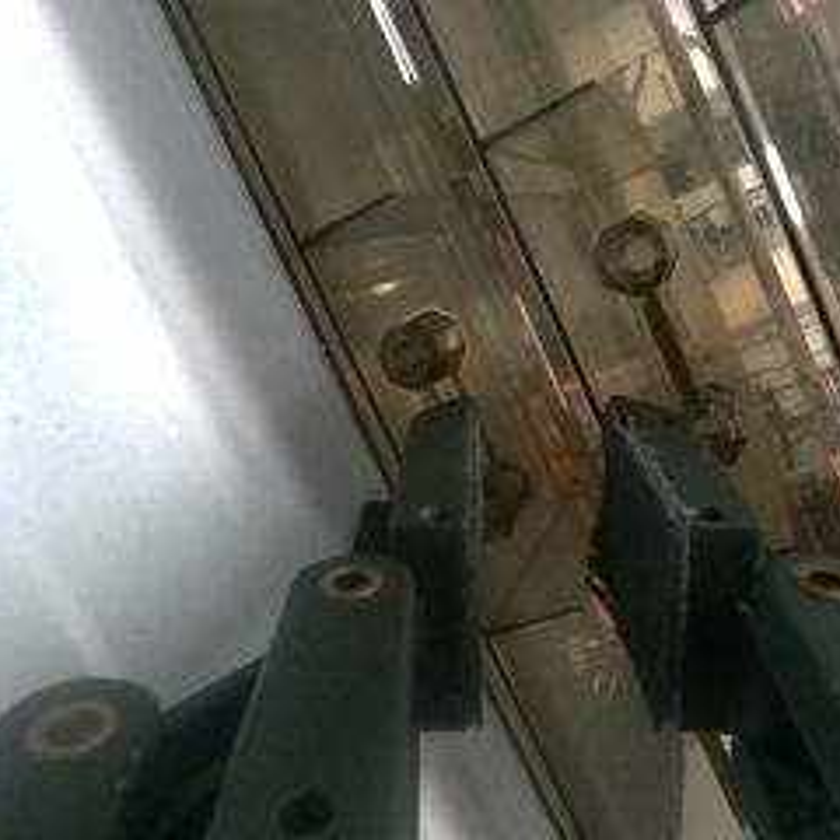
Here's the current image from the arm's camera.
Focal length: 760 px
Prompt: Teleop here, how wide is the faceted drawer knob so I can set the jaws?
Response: 1.3 centimetres

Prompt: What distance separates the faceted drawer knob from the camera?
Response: 11.3 centimetres

